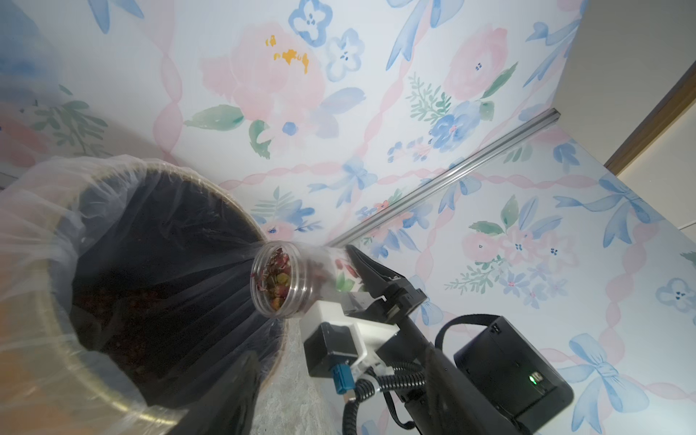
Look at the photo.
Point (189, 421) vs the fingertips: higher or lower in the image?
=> Lower.
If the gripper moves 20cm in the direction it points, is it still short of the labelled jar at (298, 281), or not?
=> No.
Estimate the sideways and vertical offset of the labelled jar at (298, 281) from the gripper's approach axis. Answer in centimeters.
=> Left by 3.8cm / down by 4.6cm.
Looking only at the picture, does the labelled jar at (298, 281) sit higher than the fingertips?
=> Yes.
